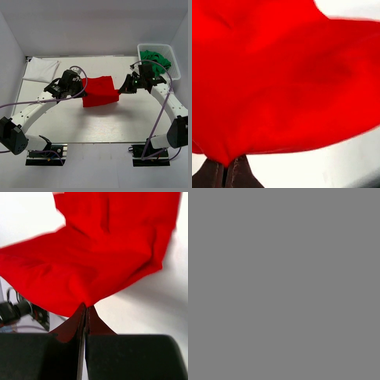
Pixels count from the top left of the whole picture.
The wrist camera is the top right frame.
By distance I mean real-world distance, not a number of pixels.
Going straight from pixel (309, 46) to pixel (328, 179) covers 24 centimeters.
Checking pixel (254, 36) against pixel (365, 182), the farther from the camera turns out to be pixel (365, 182).
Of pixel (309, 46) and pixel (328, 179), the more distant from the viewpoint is pixel (328, 179).
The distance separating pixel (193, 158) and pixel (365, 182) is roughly 31 centimeters.
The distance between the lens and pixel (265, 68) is 27 centimeters.
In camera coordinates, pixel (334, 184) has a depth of 46 centimeters.
